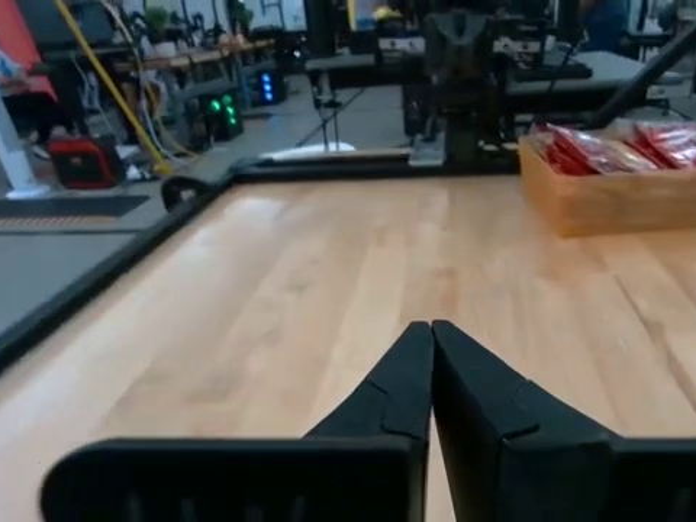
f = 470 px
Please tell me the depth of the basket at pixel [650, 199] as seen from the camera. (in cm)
45.3
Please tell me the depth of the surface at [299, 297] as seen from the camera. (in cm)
44.5
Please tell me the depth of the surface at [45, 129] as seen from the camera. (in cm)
406.5
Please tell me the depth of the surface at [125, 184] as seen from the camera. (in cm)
391.7
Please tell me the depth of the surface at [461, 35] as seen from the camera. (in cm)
48.0
